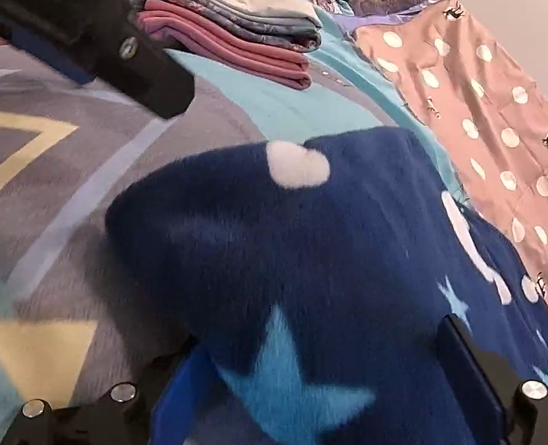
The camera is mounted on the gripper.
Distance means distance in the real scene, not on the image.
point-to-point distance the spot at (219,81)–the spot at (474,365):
9.2 inches
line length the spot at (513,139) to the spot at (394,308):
45.1 inches
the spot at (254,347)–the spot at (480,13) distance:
58.2 inches
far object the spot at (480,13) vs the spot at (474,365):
The spot at (480,13)
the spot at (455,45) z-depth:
38.5 inches
